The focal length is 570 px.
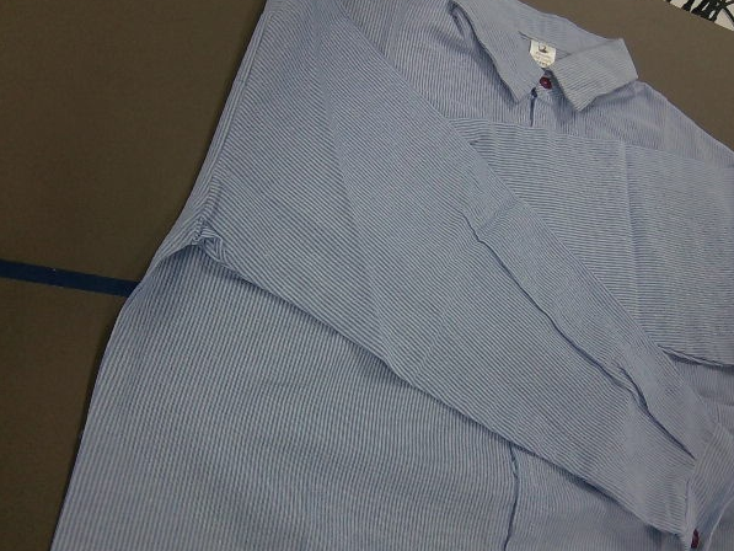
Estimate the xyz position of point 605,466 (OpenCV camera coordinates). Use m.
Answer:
(0.171, 0.137, 0.408)

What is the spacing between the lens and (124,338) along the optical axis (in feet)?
1.07

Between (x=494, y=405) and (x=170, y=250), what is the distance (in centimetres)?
23.5

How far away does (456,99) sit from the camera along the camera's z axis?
462mm

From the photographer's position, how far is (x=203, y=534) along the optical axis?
1.021 feet

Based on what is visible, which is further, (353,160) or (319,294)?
(353,160)

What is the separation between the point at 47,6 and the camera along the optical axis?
0.37 m

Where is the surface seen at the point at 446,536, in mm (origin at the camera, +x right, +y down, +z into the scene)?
(50, 163, 356)

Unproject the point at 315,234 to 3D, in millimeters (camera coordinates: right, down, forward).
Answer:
(-34, -28, 383)

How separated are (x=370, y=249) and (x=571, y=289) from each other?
0.547 feet

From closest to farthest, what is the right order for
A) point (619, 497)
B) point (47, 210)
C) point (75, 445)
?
1. point (75, 445)
2. point (47, 210)
3. point (619, 497)

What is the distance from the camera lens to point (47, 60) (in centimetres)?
35.7

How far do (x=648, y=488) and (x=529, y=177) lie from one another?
251 mm

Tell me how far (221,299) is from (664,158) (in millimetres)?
422

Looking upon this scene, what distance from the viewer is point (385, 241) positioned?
0.40 meters

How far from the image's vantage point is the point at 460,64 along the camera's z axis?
474mm

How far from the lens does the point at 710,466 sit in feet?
1.44

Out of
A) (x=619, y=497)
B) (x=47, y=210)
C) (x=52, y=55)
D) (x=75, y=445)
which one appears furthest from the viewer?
(x=619, y=497)

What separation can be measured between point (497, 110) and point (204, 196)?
25.3 cm

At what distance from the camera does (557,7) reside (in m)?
0.54

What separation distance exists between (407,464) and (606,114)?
14.33 inches

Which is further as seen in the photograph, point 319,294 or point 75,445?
point 319,294

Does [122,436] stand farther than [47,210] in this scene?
No
